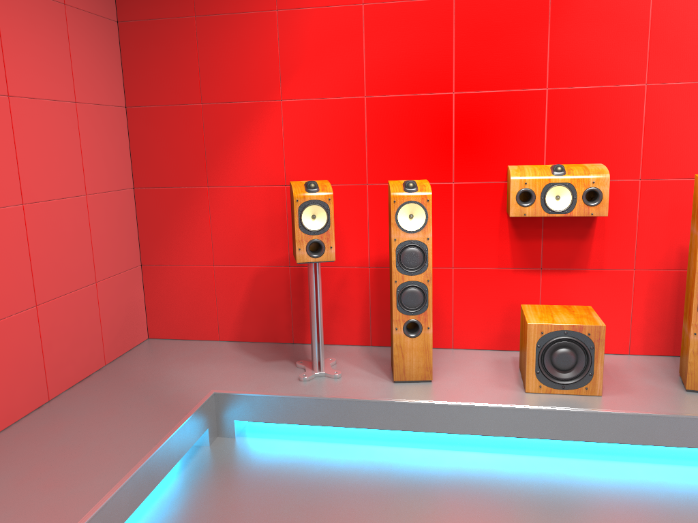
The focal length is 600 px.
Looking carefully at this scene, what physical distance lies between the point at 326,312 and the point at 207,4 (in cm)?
195

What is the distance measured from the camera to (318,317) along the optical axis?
3238mm

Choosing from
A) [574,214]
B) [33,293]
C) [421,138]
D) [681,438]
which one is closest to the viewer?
[681,438]

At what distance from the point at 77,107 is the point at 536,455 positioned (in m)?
2.98

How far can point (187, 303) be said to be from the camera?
3927mm

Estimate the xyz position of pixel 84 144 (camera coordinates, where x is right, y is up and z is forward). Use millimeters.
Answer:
(-1459, 646, 3339)

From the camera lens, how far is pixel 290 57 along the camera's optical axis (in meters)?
3.50

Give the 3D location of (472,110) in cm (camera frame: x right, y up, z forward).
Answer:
(69, 84, 337)

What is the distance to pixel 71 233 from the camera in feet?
10.6

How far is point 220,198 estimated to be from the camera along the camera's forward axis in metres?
3.74

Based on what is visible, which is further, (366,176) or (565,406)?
(366,176)

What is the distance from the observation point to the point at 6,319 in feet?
9.11

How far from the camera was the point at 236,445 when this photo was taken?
3.08 m

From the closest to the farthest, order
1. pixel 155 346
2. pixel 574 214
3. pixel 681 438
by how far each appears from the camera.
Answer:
pixel 681 438 < pixel 574 214 < pixel 155 346

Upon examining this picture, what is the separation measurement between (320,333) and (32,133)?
1744mm

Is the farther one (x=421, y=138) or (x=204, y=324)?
(x=204, y=324)

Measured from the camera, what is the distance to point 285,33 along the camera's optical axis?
347 cm

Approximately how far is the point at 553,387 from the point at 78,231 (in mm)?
2618

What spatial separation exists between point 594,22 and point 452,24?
28.9 inches

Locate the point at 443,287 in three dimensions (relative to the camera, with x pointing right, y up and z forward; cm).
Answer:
(56, -16, 359)

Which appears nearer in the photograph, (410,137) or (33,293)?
(33,293)

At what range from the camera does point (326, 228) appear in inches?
122

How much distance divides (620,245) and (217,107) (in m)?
2.47
